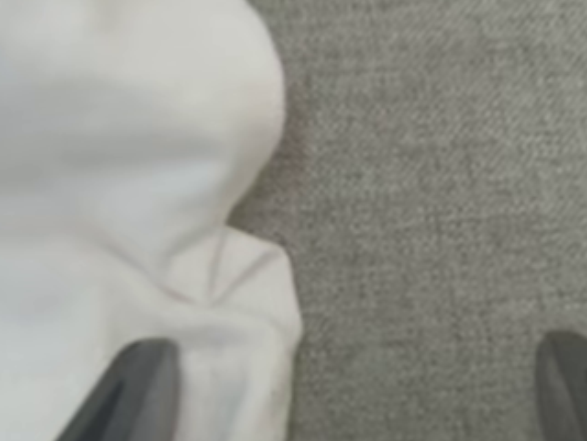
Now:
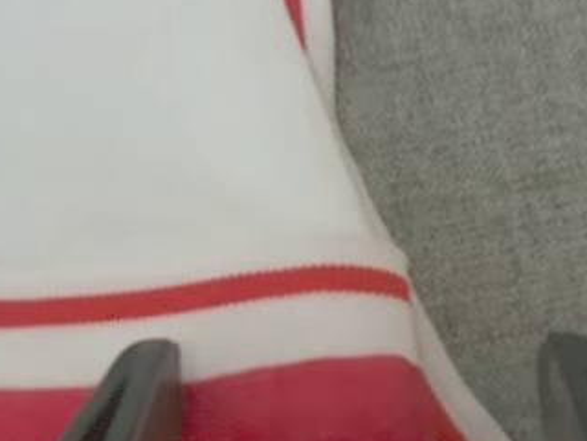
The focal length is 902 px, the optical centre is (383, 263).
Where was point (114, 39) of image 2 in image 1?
out of view
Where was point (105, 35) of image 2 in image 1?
out of view
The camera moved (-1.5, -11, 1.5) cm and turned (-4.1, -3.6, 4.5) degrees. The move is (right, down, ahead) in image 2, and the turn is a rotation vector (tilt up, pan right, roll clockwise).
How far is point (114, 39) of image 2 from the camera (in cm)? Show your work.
Match in image 1: out of view, so can't triangulate
Depth by eye ~ 12.4 cm
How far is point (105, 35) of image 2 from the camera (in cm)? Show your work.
Match in image 1: out of view, so can't triangulate
Depth by eye ~ 12.5 cm
